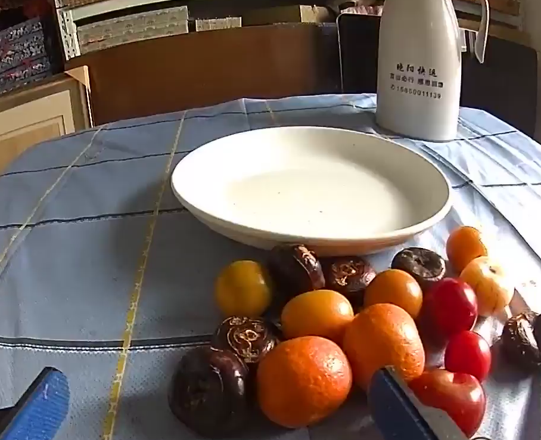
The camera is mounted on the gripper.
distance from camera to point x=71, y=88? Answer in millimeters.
approx. 1045 mm
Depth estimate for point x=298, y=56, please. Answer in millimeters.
approx. 1206 mm
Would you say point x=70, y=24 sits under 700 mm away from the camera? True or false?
false
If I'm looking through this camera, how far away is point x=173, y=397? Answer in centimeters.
approx. 15.4 cm
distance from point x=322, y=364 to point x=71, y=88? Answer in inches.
approx. 48.7 in
